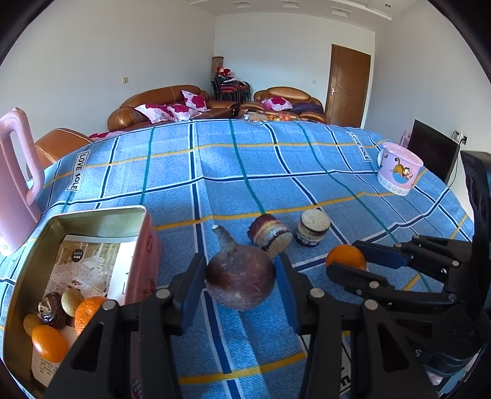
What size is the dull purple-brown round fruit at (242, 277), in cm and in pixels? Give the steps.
Actual size ≈ 4.4 cm
Opposite edges: (210, 259), (270, 293)
Size in pixels = √((270 - 210)² + (293 - 259)²) = 69 px
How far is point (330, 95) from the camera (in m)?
3.105
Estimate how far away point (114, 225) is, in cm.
16.7
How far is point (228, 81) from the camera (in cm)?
311.8
